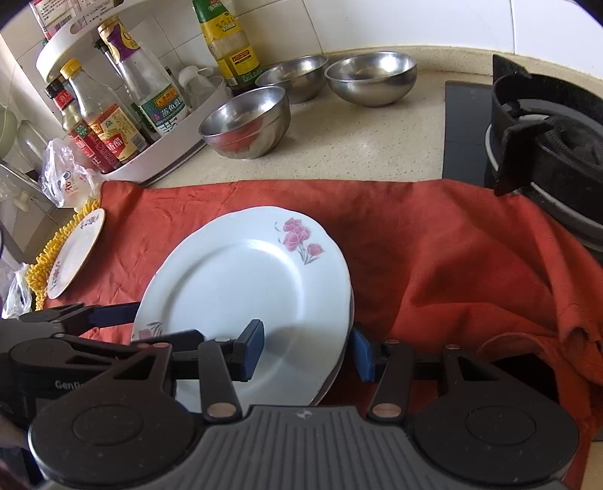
Who is nearer to the camera, the surface at <160, 213> or the surface at <450, 195>?
the surface at <450, 195>
Compute the depth of the surface at <305, 129> in camera coordinates.
roughly 327 mm
What is the distance between the camera and the surface at <443, 362>?
roughly 78 mm
The surface at <97, 356> is how far from the camera?
roughly 108 mm
I want to know how far the surface at <97, 135> is from the camera.
roughly 333 mm
